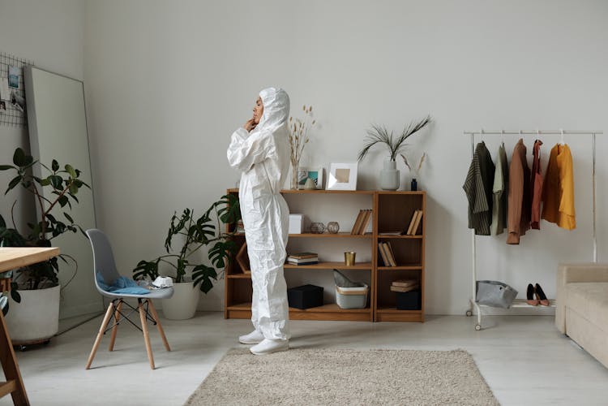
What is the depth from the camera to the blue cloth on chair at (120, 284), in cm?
336.7
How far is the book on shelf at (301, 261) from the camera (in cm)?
451.4
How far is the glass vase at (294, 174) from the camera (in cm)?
459.0
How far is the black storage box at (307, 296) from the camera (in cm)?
451.6
